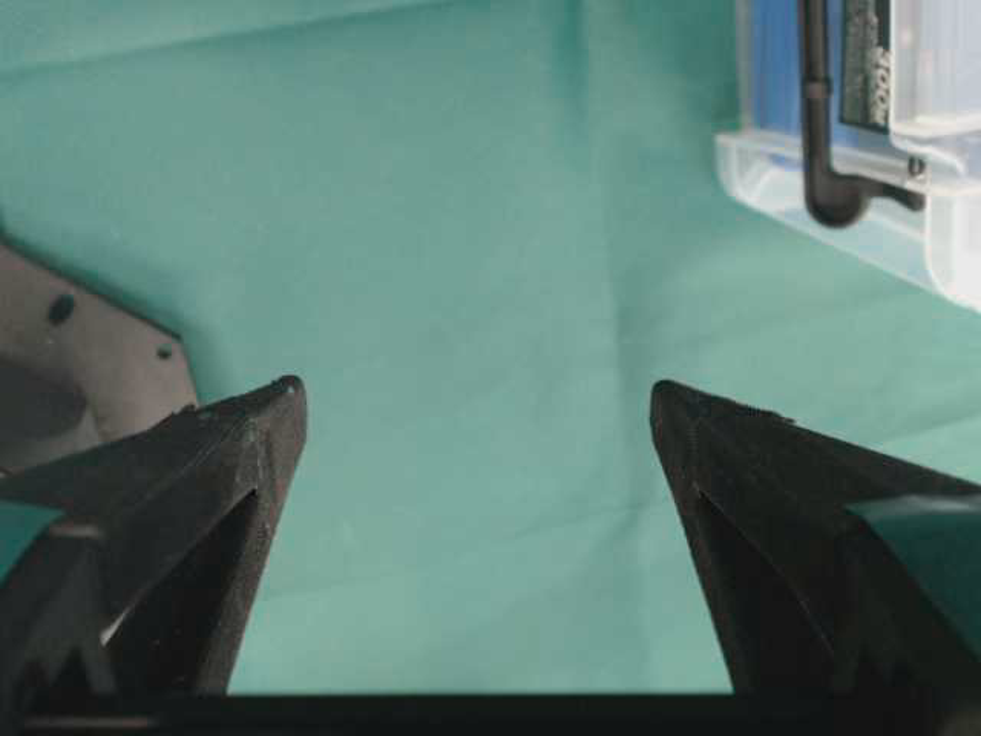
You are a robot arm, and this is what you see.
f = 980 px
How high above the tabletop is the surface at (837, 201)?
10.2 cm
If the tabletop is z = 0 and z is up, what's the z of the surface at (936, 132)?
15.8 cm
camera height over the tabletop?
39.2 cm
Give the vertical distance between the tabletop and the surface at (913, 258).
13.5 cm
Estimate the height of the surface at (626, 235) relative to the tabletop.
0.0 cm
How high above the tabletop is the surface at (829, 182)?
10.1 cm
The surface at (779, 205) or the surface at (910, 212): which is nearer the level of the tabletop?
The surface at (779, 205)
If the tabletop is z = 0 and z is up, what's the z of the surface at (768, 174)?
3.2 cm
